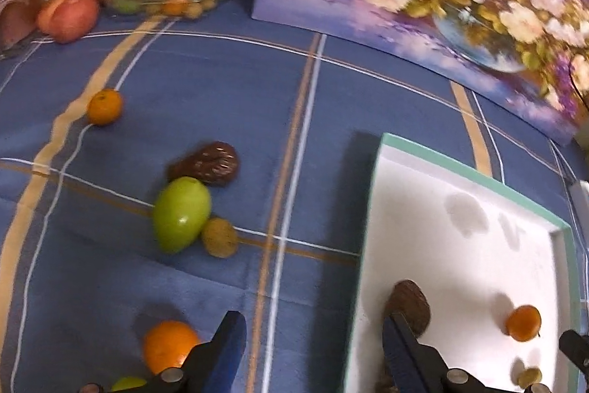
Prompt: Suppose the image is mirrored so that its top and bottom trade places. Is the big orange seen at (171, 346) then on the left or right side?
Response: left

Prompt: Hooking the large green oval fruit seen at (181, 213) and towing it rightward across the picture would take it which way, away from the centre or toward the centre?
Response: toward the centre

Prompt: With a dark bar growing down from the image's top, would the large green oval fruit seen at (181, 213) stay uncovered longer than the small mandarin seen at (105, 107)?
Response: yes

